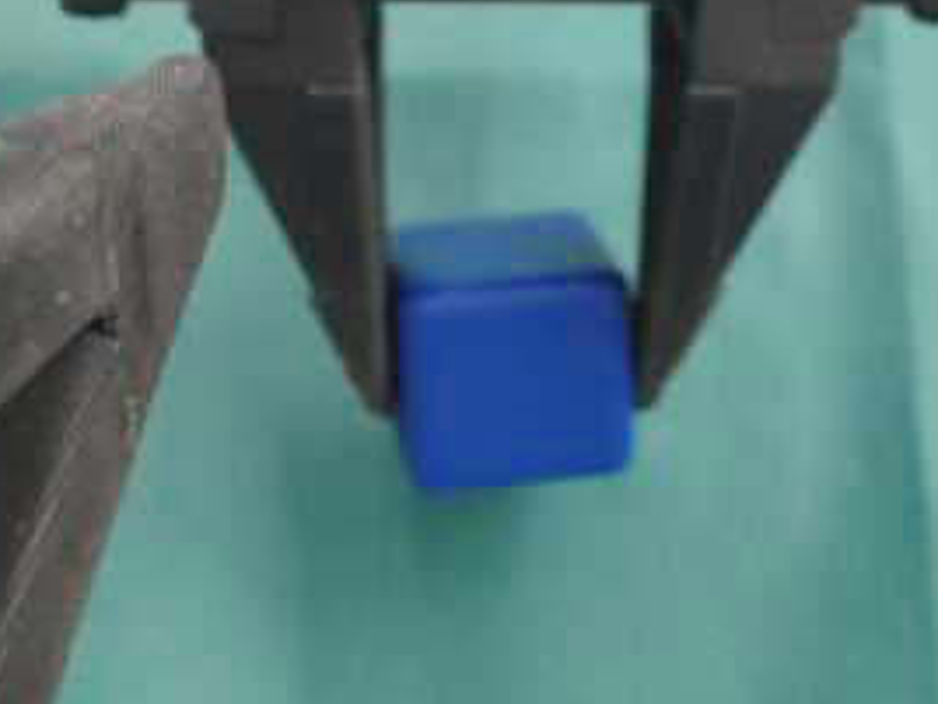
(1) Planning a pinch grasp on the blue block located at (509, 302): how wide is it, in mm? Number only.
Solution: 36
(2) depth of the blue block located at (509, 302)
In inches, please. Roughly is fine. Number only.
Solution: 14
